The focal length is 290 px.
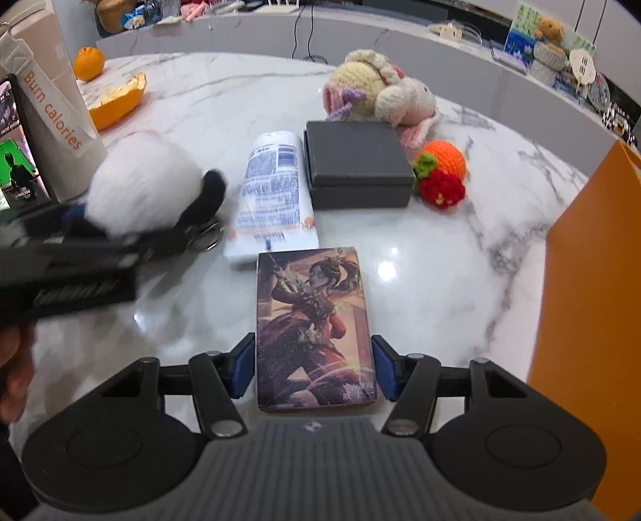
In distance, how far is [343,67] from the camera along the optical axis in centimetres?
21.7

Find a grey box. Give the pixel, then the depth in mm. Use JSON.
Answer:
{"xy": [357, 160], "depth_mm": 196}

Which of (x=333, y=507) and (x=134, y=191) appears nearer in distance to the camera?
(x=333, y=507)

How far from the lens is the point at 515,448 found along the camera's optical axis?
4.4 cm

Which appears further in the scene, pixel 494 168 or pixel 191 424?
pixel 494 168

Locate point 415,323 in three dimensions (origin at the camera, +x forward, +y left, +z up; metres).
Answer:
(0.174, -0.061, -0.032)

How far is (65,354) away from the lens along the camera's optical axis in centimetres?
15.5

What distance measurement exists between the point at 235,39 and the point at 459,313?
1.550 meters

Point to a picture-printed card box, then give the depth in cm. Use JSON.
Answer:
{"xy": [315, 321], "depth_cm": 12.9}

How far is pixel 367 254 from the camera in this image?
0.649ft

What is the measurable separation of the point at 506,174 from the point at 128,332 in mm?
357

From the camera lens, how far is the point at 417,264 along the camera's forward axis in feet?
0.639

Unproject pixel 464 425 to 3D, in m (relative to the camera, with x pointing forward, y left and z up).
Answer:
(0.055, -0.033, -0.035)

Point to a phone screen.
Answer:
(12, 160)

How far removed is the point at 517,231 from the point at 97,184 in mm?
313

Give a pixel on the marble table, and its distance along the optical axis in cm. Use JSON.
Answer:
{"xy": [441, 261], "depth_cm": 19.6}

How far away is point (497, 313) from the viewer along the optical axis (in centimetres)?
17.6

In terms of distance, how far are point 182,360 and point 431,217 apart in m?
0.200

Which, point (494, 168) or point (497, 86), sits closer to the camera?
point (494, 168)

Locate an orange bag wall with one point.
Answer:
(593,281)

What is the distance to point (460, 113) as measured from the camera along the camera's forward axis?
1.006 ft

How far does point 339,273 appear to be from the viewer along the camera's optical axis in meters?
0.142

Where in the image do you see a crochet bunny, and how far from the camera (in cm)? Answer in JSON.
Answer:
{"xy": [377, 92], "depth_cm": 21.4}
